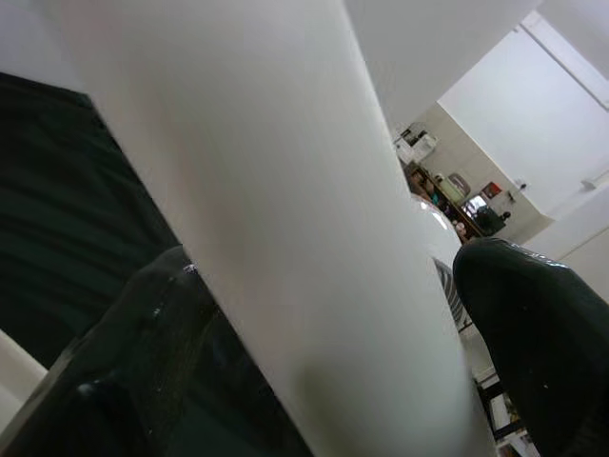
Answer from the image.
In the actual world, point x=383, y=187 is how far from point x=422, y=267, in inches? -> ~0.7 in.
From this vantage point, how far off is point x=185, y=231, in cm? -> ~6.1 cm.
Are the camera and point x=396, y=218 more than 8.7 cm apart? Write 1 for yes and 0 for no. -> 0
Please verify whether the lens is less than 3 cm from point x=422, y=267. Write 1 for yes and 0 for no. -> 0
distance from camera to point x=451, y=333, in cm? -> ~7.4 cm.
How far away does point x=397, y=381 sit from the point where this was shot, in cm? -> ~6.5 cm.
